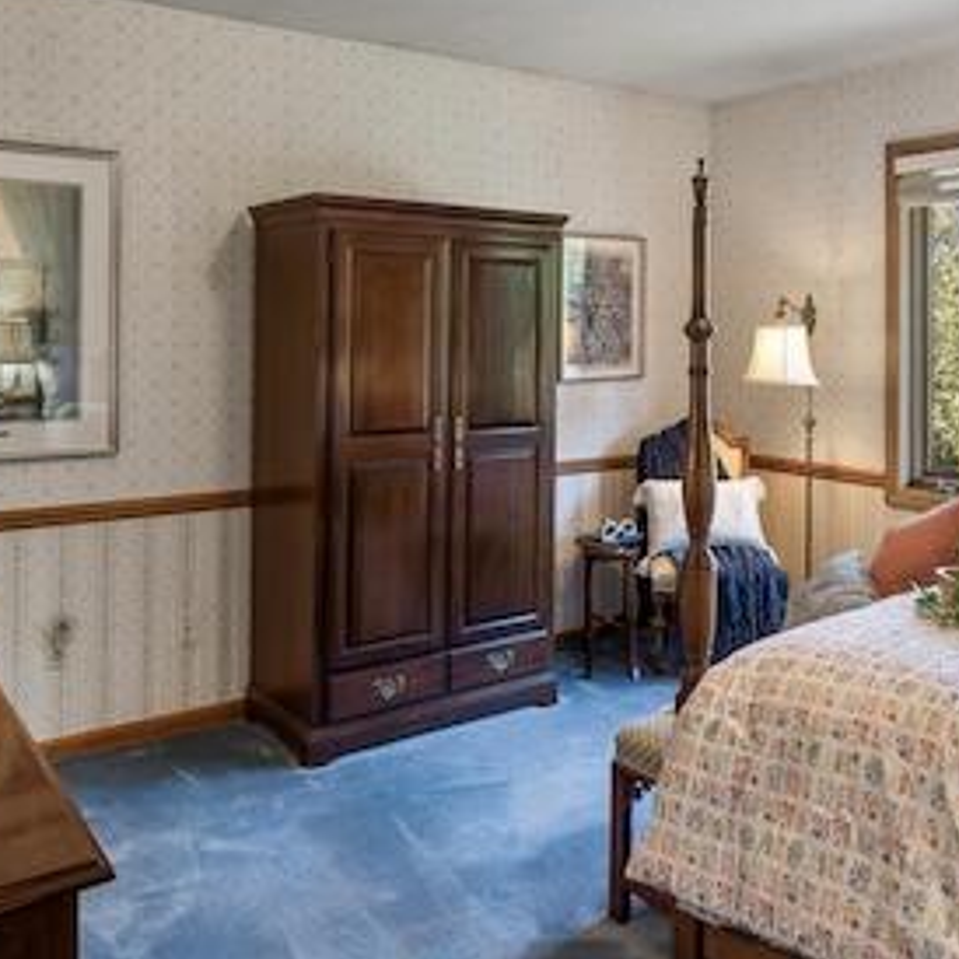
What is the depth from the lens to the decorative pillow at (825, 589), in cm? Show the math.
Opposite edges: (785, 621), (877, 593)
Actual span across the view: about 34.0 cm
Span in pixels = sqrt((877 - 785)^2 + (621 - 593)^2) = 96 px
Focal length: about 1090 px
Distance from the camera = focal length * actual span / span in pixels = 1090 * 34.0 / 96 = 386.0 cm
